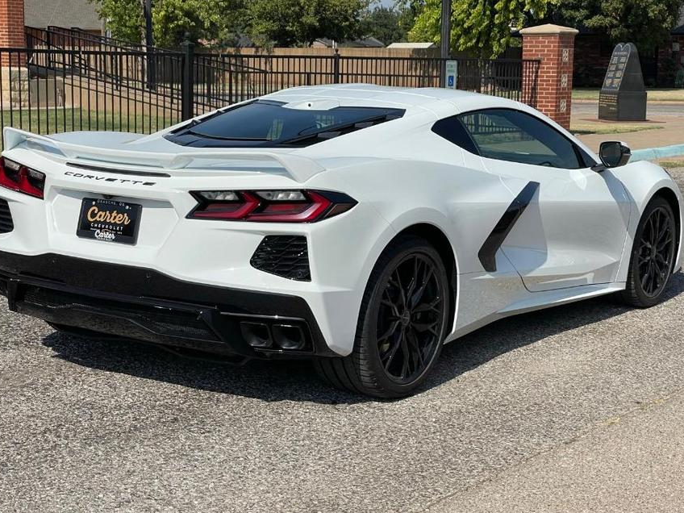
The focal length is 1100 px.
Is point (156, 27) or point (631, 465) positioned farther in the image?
point (156, 27)

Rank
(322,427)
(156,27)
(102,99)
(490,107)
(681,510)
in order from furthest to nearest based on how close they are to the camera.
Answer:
(156,27) → (102,99) → (490,107) → (322,427) → (681,510)

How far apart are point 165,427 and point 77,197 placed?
1.14 m

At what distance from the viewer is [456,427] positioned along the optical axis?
16.0 feet

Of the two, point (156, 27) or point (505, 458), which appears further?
point (156, 27)

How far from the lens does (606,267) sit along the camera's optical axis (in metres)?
6.72

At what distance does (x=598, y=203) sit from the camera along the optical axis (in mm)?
6555

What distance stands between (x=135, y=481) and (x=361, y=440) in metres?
1.01

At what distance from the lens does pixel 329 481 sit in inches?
166

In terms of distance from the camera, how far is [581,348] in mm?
6275

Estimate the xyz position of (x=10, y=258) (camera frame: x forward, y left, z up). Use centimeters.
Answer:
(521, 158, -1)

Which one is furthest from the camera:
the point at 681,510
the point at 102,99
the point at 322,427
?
the point at 102,99

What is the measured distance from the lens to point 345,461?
14.5ft

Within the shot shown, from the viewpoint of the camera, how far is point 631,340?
254 inches

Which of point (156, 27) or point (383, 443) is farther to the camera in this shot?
point (156, 27)

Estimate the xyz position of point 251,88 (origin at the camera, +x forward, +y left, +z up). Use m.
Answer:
(24.17, 2.00, 3.71)

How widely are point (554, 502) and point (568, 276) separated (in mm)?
2564

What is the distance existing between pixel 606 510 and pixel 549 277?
7.95ft

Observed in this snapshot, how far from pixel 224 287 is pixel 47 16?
5985 centimetres

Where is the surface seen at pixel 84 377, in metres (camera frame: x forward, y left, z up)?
(5.46, 1.29, -0.61)

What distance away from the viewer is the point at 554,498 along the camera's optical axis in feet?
13.3

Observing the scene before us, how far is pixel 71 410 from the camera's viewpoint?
498cm

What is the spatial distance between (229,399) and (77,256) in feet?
3.20
